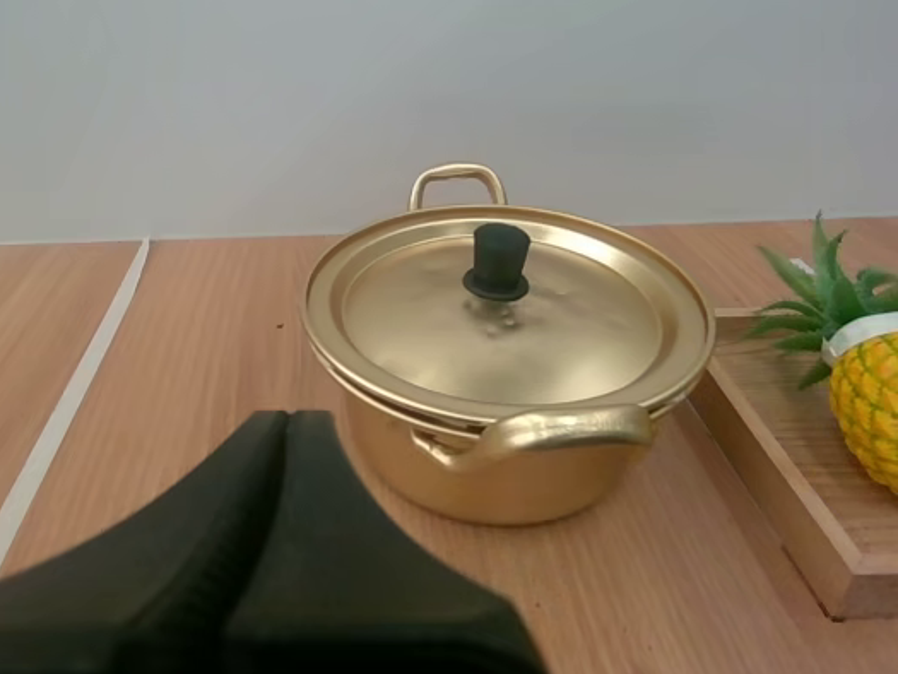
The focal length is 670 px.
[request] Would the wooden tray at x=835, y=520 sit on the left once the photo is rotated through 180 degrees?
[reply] yes
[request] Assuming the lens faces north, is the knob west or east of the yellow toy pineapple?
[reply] west
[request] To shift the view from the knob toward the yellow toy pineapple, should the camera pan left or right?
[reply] right
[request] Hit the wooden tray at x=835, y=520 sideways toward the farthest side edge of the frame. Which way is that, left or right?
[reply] left
